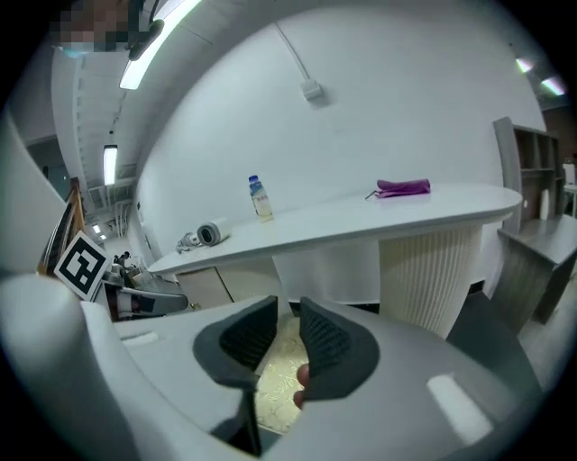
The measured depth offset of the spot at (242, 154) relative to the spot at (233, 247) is twenty-two inches.
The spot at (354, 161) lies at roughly twenty-four inches from the camera.
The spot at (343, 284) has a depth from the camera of thirty inches.
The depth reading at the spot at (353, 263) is twenty-seven inches.
